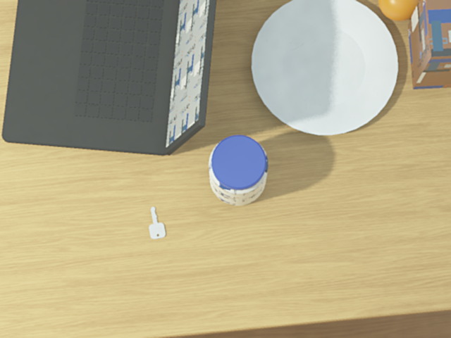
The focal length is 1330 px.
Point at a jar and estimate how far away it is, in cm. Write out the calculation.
Pixel: (238, 170)
Edges: (209, 170), (267, 170)
Span in the image = 267 - 209 = 58 px
True span ≈ 7.7 cm
Distance from the camera = focal length * true span / span in the image = 1330 * 7.7 / 58 = 176.6 cm
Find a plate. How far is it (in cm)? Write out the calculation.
Pixel: (324, 65)
Edges: (251, 67), (397, 67)
Span in the image = 397 - 251 = 146 px
True span ≈ 20.8 cm
Distance from the camera = focal length * true span / span in the image = 1330 * 20.8 / 146 = 189.5 cm
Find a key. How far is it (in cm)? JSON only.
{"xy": [156, 227], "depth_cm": 187.3}
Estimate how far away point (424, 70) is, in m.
1.81
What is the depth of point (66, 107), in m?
1.90
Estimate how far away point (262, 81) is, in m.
1.90
